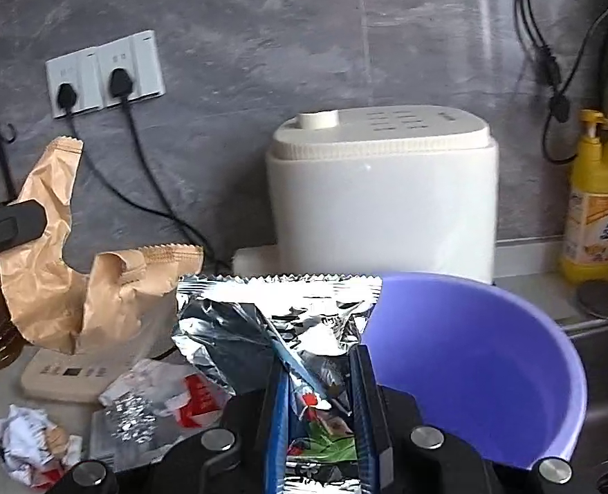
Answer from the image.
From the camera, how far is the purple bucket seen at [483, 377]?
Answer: approx. 11.0 inches
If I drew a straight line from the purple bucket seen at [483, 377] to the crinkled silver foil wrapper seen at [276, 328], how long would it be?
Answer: approx. 8.3 inches
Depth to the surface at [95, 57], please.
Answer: approx. 18.5 inches
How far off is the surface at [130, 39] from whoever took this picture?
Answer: approx. 18.2 inches
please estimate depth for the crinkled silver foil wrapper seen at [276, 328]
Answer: approx. 5.4 inches
